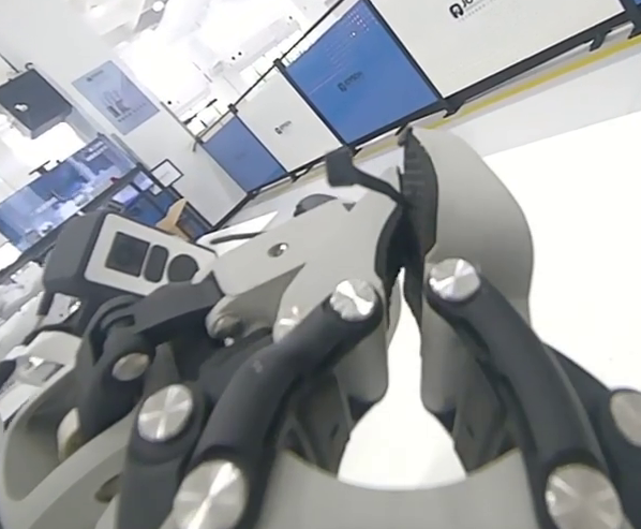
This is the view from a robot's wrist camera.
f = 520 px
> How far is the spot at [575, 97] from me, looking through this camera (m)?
1.87 metres.
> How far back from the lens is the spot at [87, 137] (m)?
4.99 metres.
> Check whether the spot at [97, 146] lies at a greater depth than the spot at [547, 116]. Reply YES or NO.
YES.
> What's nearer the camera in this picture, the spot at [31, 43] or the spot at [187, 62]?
The spot at [31, 43].
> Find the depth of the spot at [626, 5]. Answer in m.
1.87 metres.
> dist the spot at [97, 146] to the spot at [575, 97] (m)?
4.27 metres.
